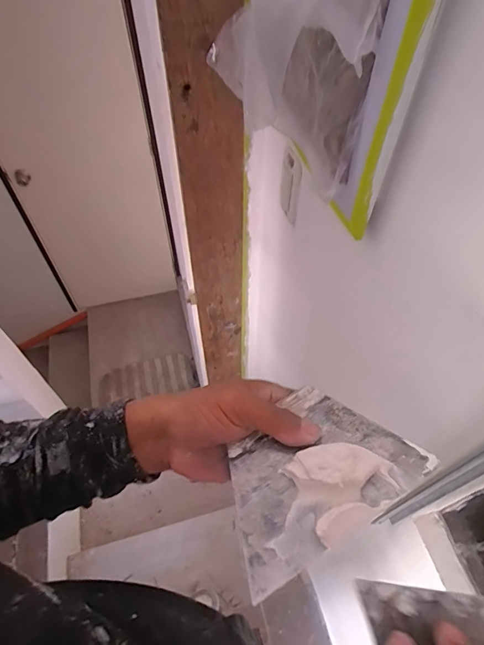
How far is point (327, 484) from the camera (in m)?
0.263
